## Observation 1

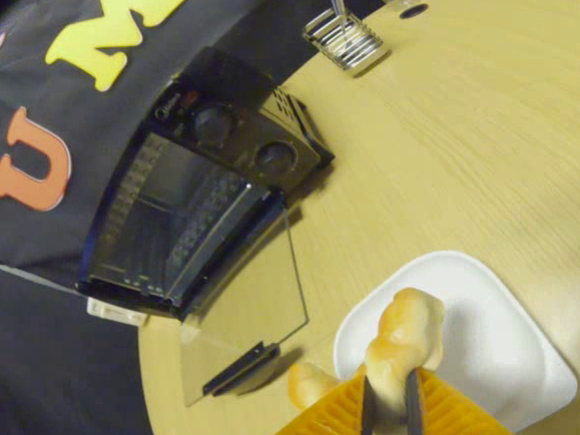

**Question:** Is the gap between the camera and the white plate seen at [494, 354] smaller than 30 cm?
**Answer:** yep

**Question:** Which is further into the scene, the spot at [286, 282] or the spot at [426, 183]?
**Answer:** the spot at [286, 282]

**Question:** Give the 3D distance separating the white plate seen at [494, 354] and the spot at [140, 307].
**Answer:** 41.5 cm

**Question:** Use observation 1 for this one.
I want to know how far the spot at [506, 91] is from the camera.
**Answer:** 22.1 cm

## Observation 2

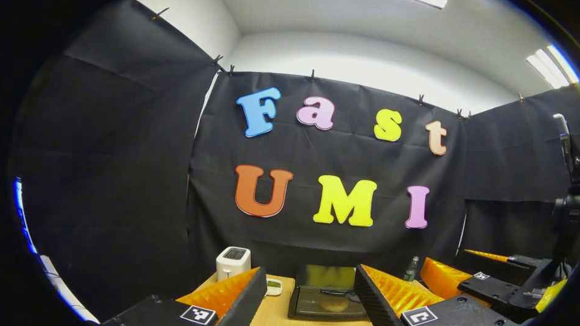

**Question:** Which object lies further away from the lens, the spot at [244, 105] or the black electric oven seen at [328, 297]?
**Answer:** the spot at [244, 105]

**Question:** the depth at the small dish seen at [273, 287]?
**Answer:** 67.0 cm

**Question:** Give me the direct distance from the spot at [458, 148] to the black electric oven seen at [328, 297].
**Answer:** 131.3 cm

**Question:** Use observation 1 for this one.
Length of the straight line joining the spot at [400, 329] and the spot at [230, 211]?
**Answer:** 28.2 cm

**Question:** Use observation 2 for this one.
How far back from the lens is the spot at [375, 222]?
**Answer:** 96.4 cm

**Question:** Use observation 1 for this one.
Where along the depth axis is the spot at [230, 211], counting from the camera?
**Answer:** 37.7 cm

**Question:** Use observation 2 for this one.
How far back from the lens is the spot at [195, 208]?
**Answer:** 96.3 cm

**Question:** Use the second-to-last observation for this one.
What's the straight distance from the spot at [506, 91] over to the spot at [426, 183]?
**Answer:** 12.9 cm

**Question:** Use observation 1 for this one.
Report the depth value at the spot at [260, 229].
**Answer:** 37.1 cm

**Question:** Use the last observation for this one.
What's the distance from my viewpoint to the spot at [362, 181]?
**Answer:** 103.5 cm

